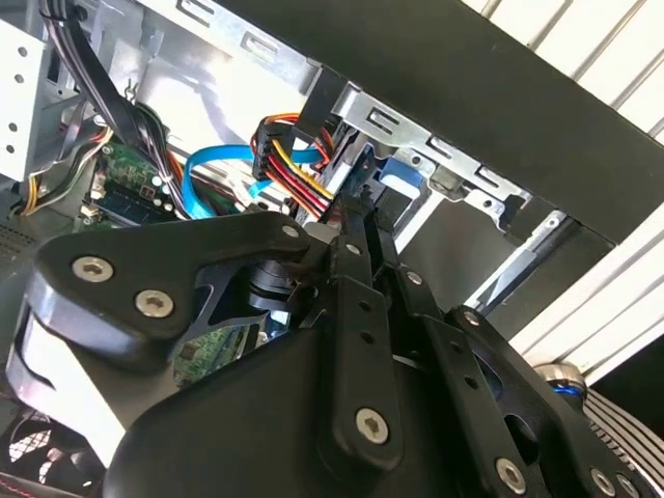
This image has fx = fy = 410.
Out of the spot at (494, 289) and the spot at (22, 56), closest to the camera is the spot at (22, 56).
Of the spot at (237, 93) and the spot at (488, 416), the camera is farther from the spot at (237, 93).
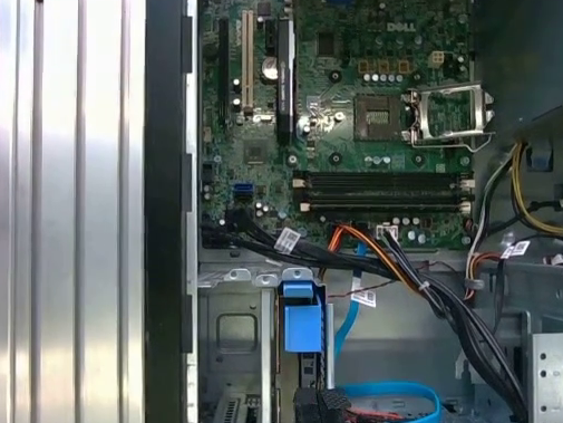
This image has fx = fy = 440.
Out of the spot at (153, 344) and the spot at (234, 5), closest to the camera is the spot at (153, 344).
